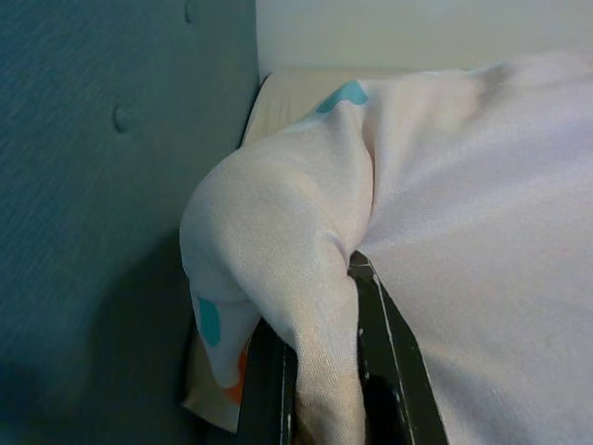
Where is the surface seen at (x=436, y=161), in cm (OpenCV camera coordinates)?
(4.4, -1.9, 12.0)

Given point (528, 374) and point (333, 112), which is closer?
point (528, 374)

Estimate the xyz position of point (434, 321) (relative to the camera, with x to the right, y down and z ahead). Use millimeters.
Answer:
(35, 26, 99)

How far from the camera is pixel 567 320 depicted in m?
0.095

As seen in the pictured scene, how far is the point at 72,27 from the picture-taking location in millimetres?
205

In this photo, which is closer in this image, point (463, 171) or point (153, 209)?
point (463, 171)

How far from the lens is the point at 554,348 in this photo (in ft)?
0.294

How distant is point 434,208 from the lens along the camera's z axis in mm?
118

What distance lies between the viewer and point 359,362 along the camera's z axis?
2.72 inches

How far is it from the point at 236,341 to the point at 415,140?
0.084 meters

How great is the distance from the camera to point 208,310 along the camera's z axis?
108 mm

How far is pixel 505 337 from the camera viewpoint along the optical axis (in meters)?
0.092

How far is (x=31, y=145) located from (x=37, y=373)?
118 mm

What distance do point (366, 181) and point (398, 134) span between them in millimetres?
25

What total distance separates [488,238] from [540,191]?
0.026m

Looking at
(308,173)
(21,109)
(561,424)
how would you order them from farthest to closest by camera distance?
(21,109), (308,173), (561,424)

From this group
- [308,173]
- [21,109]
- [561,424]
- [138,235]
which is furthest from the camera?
[138,235]

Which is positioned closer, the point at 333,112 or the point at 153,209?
the point at 333,112

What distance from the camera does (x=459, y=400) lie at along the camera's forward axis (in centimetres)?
8.1

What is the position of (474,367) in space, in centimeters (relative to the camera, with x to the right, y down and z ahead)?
(4.0, 3.3, 8.5)

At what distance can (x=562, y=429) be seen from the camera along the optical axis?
0.250ft

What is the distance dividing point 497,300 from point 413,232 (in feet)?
0.097

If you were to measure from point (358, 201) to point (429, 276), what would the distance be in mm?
31
